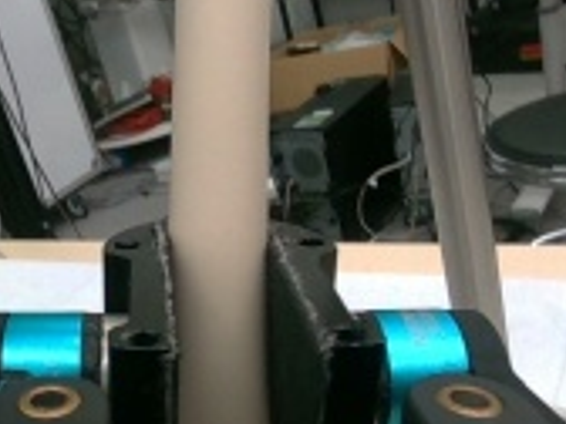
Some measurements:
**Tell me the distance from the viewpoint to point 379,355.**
3 in

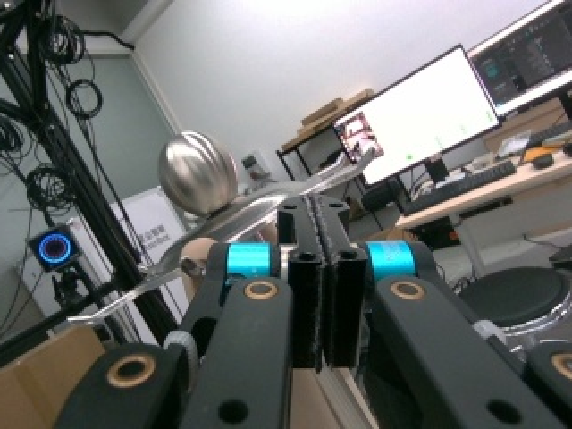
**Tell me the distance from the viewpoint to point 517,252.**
86 in

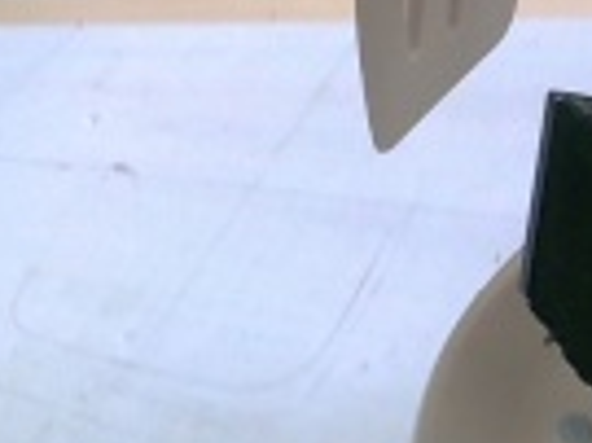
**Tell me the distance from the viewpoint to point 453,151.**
15 in

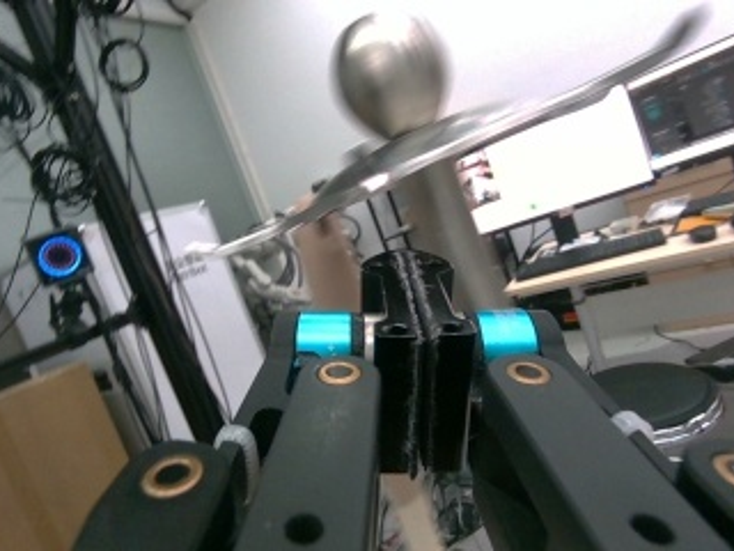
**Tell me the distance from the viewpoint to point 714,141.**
60 in

